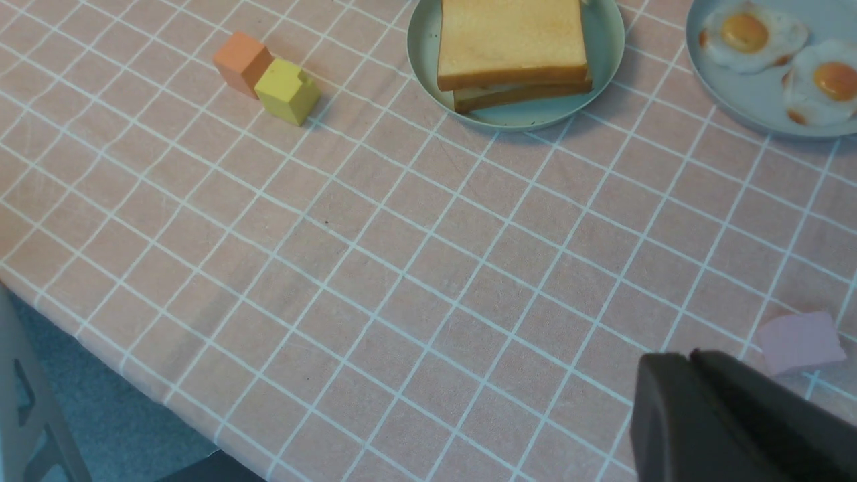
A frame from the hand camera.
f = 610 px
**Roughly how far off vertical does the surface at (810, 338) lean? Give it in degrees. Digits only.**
90

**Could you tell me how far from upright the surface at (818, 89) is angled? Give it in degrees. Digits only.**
85

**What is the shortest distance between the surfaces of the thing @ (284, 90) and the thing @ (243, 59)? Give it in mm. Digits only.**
11

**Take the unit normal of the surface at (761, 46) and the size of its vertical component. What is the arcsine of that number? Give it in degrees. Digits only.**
83

